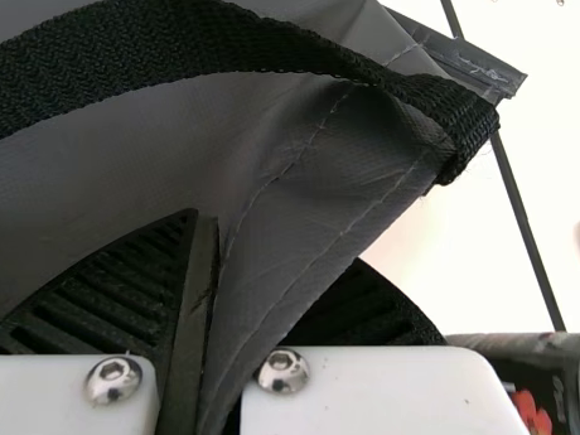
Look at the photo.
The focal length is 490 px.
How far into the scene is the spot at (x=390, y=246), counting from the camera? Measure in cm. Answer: 45.2 centimetres.
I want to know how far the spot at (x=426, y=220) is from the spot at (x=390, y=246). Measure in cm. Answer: 5.3 centimetres.
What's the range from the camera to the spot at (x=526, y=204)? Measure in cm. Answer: 54.7 centimetres.
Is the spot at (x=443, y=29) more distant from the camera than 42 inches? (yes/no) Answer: No.
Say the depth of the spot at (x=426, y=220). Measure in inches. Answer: 18.8 inches.
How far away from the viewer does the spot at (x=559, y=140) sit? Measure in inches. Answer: 23.7 inches.
